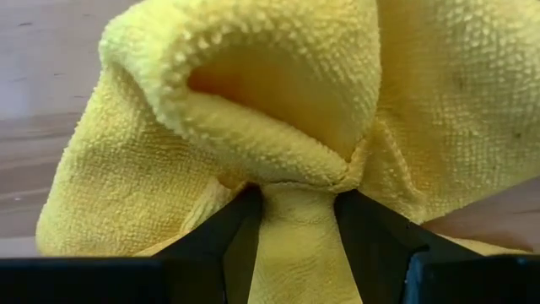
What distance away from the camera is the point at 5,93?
0.083m

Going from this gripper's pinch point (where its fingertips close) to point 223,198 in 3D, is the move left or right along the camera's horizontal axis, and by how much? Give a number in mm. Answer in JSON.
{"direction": "left", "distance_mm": 28}

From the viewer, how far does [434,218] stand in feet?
0.333

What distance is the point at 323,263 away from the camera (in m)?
0.106

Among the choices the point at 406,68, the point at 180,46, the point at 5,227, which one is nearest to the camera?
the point at 180,46

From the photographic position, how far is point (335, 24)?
0.211ft

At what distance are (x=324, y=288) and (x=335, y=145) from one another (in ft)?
0.204

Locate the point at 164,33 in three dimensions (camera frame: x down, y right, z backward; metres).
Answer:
(-0.027, -0.025, -0.061)

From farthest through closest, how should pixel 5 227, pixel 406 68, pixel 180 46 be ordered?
pixel 5 227 > pixel 406 68 > pixel 180 46

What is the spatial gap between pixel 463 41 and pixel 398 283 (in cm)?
6.5

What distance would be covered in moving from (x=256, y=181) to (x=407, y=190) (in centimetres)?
5.2

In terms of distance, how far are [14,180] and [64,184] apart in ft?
0.081

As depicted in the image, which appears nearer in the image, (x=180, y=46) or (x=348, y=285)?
(x=180, y=46)

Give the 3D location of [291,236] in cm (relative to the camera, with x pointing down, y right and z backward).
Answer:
(3.1, 0.6, -10.2)

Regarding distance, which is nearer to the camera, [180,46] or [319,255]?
[180,46]

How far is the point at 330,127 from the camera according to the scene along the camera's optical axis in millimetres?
82

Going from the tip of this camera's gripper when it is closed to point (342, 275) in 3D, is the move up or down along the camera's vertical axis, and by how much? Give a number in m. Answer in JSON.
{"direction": "down", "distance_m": 0.031}

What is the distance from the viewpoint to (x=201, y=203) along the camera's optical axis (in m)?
0.093

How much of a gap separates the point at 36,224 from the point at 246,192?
0.264 feet

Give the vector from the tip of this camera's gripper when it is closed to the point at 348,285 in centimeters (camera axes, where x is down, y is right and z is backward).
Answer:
(3.5, 2.0, -0.2)

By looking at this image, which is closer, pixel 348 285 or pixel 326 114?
pixel 326 114

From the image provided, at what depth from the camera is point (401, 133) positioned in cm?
8.9

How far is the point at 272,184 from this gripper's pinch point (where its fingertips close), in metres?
0.022

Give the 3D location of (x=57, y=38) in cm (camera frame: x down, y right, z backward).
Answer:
(-3.3, -6.2, -7.8)

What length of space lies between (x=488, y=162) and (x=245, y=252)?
85mm

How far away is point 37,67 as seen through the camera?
8.1 cm

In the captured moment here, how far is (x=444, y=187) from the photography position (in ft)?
0.314
